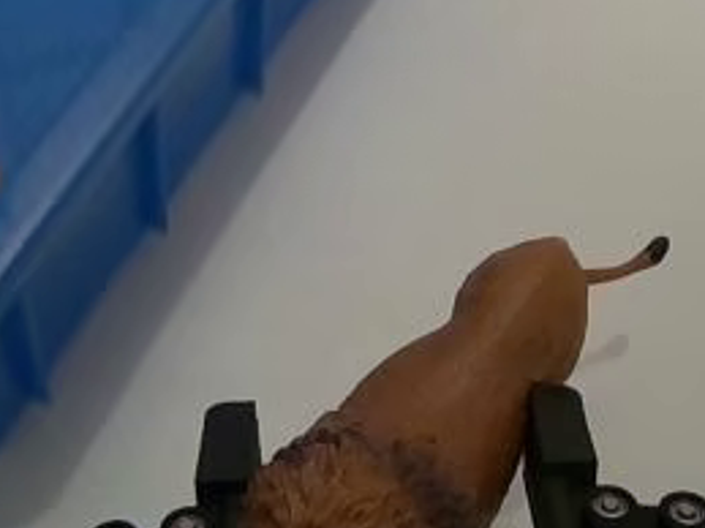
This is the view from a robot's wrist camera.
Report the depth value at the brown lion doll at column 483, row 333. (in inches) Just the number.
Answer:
7
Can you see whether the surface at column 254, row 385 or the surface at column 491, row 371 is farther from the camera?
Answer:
surface at column 254, row 385
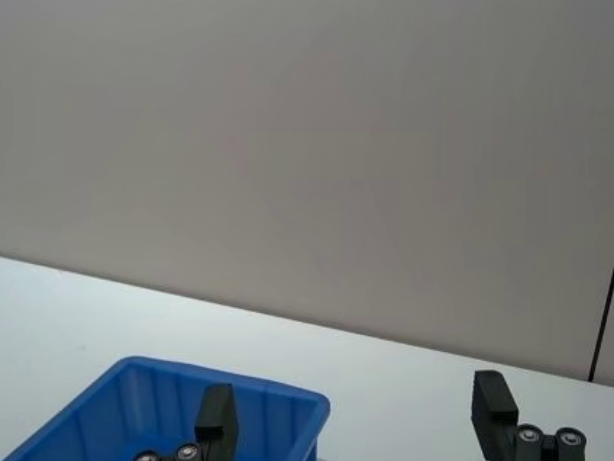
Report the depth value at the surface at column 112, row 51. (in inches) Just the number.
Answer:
26
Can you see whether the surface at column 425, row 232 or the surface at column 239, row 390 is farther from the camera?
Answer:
surface at column 425, row 232
